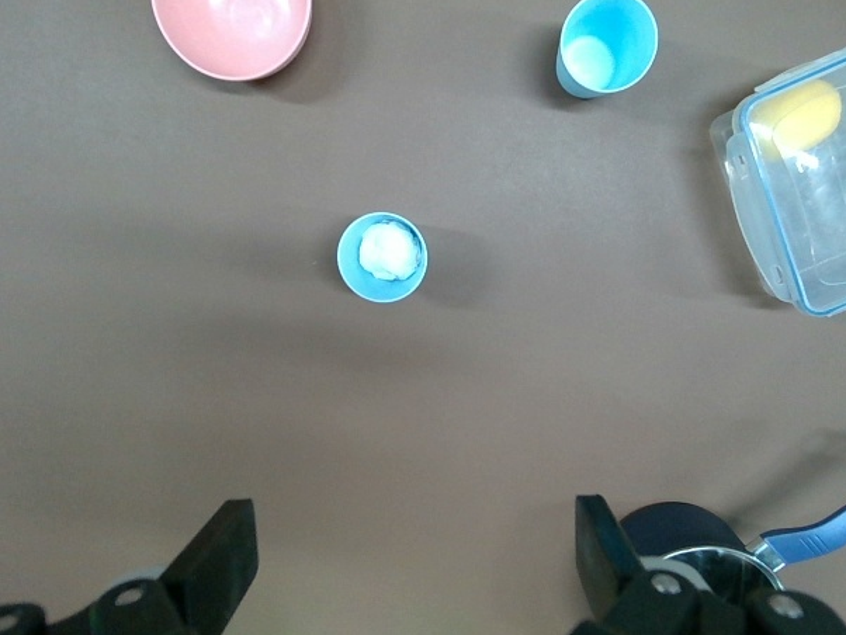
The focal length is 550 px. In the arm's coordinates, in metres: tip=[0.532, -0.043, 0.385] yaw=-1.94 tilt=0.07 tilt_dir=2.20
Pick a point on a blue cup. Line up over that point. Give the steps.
Blue cup: at (375, 290)
Where the gripper would land: (453, 296)
Gap right in the image ≈ -0.072 m
Gap up in the image ≈ 0.013 m
Image right, in the arm's axes = (cos(yaw), sin(yaw)) = (cos(-1.94), sin(-1.94)) = (-0.361, -0.933)
Image up, in the arm's axes = (-sin(yaw), cos(yaw)) = (0.933, -0.361)
Move = gap right × image right + gap up × image up = -0.072 × (-0.361, -0.933) + 0.013 × (0.933, -0.361) = (0.038, 0.062) m
Target = tip + move = (0.532, -0.043) + (0.038, 0.062) = (0.570, 0.019) m
Length of the move = √(0.038² + 0.062²) = 0.073 m
Lined up before moving (within 0.02 m)? 0.073 ≥ 0.02, so no
